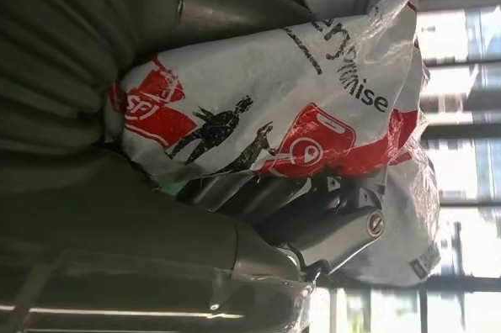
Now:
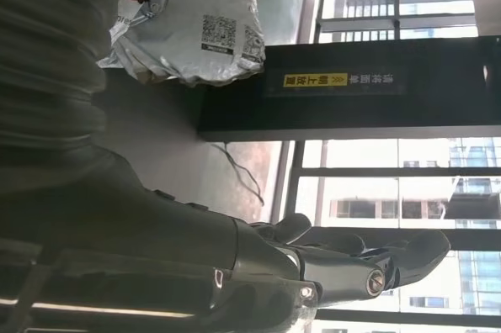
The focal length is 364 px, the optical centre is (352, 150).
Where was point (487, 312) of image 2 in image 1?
out of view
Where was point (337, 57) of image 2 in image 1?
out of view
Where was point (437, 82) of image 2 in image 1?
out of view
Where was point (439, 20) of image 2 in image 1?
out of view
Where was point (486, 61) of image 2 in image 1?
out of view
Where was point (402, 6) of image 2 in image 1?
out of view
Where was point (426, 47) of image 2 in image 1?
out of view
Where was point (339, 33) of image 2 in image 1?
out of view
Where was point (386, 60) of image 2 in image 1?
out of view
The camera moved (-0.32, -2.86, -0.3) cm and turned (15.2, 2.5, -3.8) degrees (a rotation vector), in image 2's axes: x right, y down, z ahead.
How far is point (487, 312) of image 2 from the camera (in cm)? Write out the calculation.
Match in image 1: out of view, so can't triangulate
Depth by eye ≈ 287.9 cm
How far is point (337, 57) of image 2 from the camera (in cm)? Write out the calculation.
Match in image 1: out of view, so can't triangulate
Depth by eye ≈ 53.1 cm
